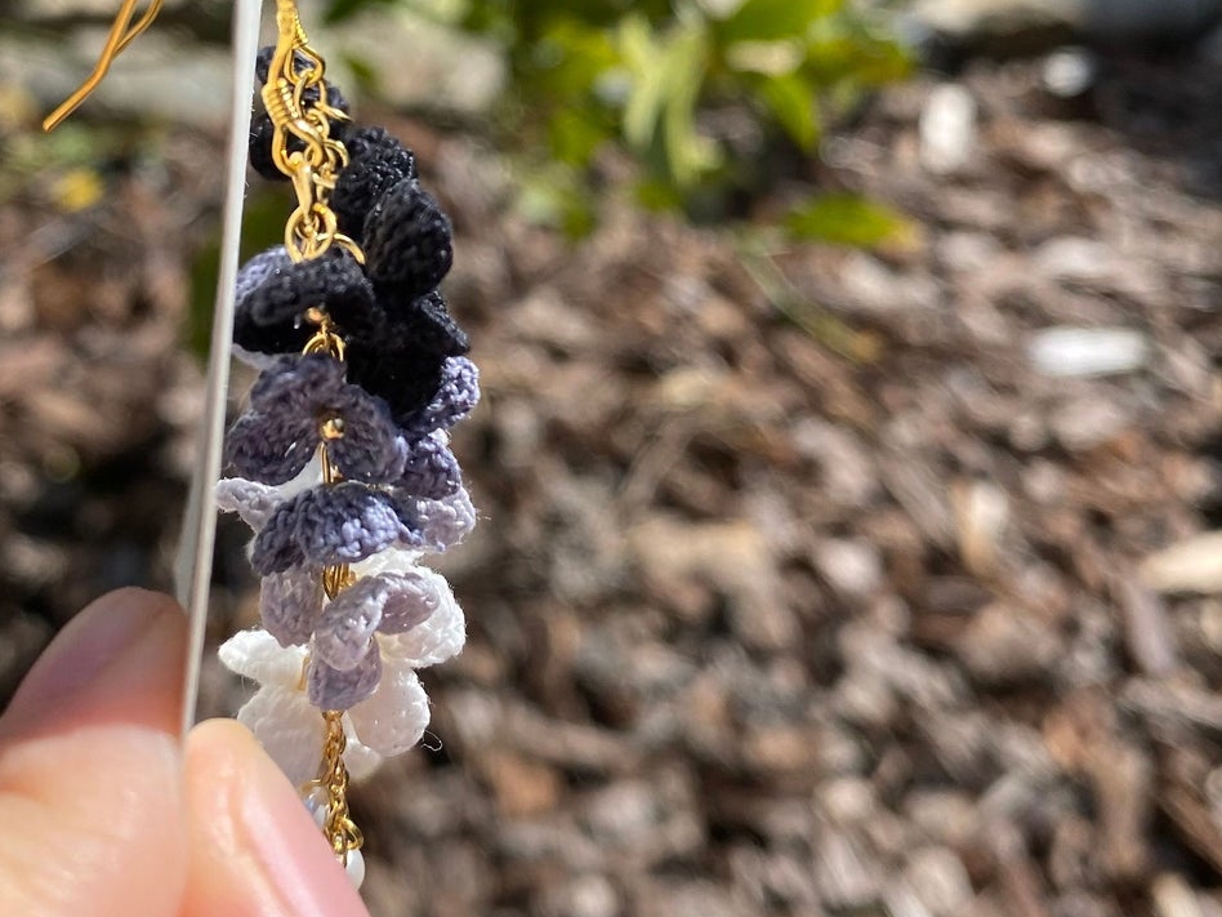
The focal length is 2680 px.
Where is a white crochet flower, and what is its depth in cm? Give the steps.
Pixel: (368, 716)
Opposite edges: (254, 733), (464, 623)
Span in the image = √((464 − 254)² + (733 − 623)²) = 237 px
Real span ≈ 1.5 cm
Distance = focal length × real span ÷ span in the image = 2680 × 1.5 ÷ 237 = 17.0 cm
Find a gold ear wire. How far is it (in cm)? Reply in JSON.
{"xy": [146, 17], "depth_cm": 16.6}
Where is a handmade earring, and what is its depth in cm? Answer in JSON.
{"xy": [343, 436], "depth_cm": 16.2}
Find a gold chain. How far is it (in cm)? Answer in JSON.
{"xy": [312, 240], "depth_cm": 16.0}
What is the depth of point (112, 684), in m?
0.171
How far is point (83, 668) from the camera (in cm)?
17.4
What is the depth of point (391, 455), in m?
0.160
